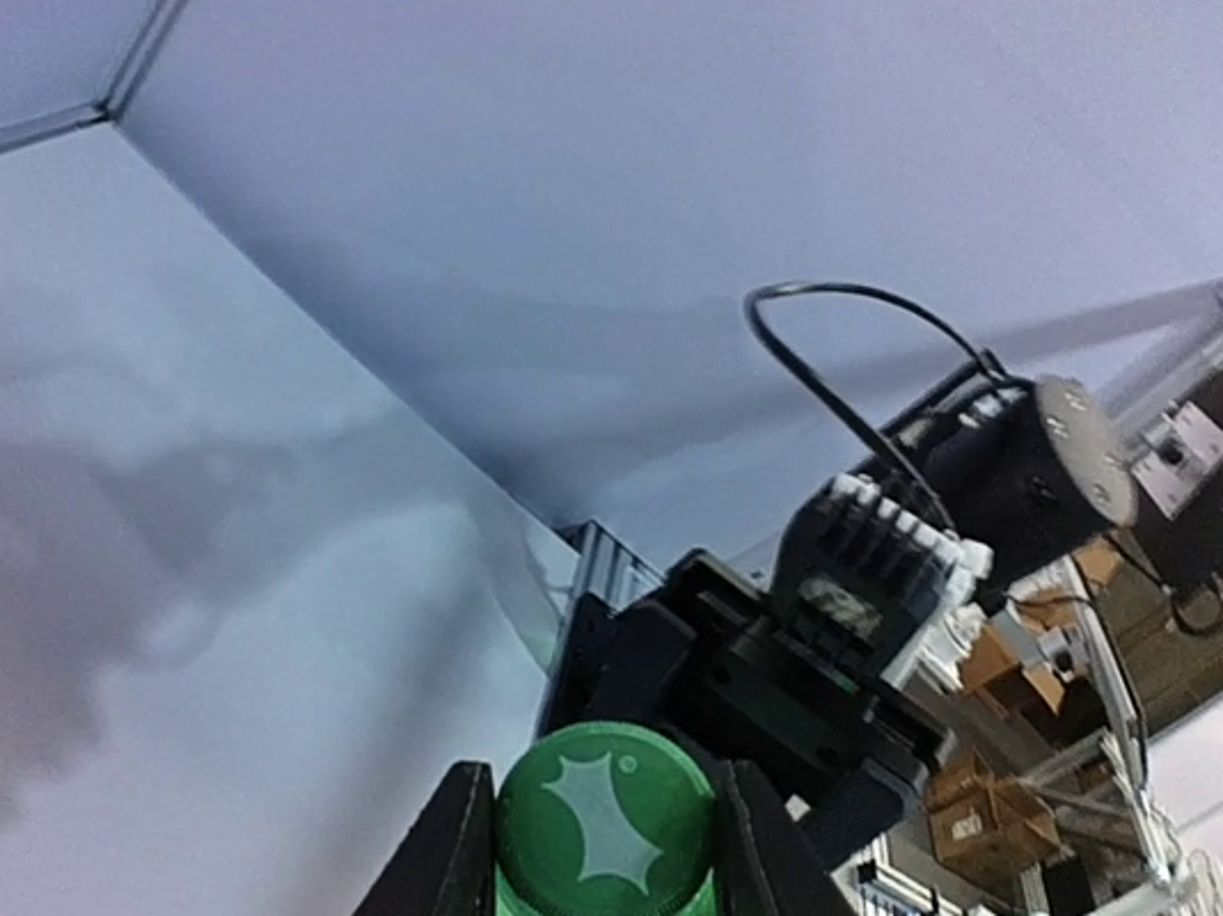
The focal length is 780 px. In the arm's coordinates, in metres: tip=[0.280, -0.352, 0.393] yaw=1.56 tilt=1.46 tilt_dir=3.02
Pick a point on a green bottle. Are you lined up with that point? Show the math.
Green bottle: at (603, 814)
Going straight down, the gripper lands at: (604, 800)
Gap right in the picture ≈ -0.003 m
Gap up in the picture ≈ -0.005 m
Picture right, in the arm's axes = (cos(yaw), sin(yaw)) = (cos(1.56), sin(1.56)) = (0.011, 1.000)
Picture up, in the arm's axes = (-sin(yaw), cos(yaw)) = (-1.000, 0.011)
Move = gap right × picture right + gap up × picture up = -0.003 × (0.011, 1.000) + (-0.005) × (-1.000, 0.011) = (0.005, -0.003) m
Goal = tip + move = (0.280, -0.352) + (0.005, -0.003) = (0.285, -0.355) m
Distance to move = √(0.005² + (-0.003)²) = 0.006 m
Lined up (within 0.02 m)? 0.006 < 0.02, so yes
